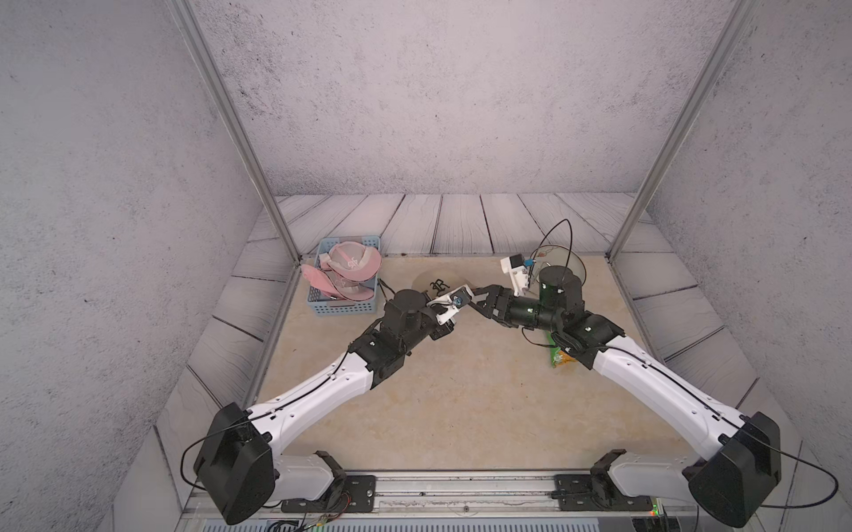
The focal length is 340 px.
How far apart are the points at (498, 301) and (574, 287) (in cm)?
14.3
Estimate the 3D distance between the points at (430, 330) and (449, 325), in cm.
4.3
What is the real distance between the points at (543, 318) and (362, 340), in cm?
33.0
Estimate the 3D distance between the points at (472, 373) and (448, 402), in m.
0.104
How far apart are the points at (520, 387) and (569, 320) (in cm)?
39.9
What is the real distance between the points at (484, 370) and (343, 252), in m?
0.596
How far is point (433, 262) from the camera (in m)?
1.219
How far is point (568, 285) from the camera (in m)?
0.548
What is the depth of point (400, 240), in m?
1.218
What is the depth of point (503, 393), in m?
0.902
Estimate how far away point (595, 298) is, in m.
1.123
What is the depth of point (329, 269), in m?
1.078
